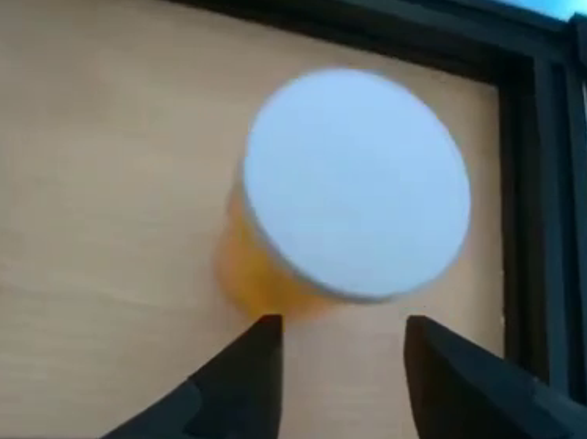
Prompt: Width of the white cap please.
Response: 4.4 cm

